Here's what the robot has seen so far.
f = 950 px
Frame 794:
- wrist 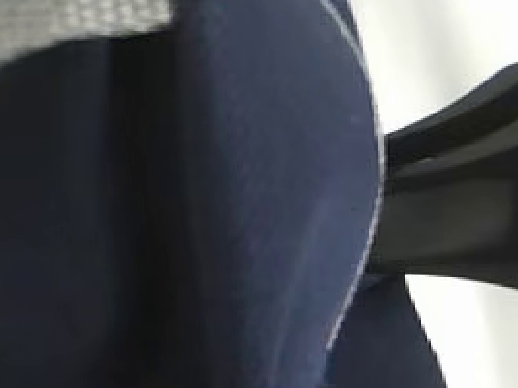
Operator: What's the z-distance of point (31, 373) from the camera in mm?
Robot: The camera is 130mm from point (31, 373).
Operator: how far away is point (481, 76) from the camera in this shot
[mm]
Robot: The camera is 485mm from point (481, 76).
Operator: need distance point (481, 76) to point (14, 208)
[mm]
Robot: Around 390mm, point to point.
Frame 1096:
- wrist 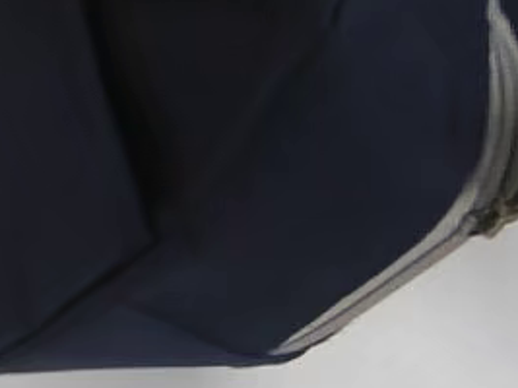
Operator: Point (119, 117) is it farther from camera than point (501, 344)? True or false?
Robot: false
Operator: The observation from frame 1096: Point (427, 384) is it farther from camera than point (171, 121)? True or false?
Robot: true
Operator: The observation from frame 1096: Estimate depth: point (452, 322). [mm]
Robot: Estimated at 454mm.
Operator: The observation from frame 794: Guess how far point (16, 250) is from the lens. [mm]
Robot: Approximately 129mm.
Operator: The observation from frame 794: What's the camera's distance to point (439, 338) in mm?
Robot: Roughly 441mm.
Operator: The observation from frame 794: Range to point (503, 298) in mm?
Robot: Maybe 473mm.
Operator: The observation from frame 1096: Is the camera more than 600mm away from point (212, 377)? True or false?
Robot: false
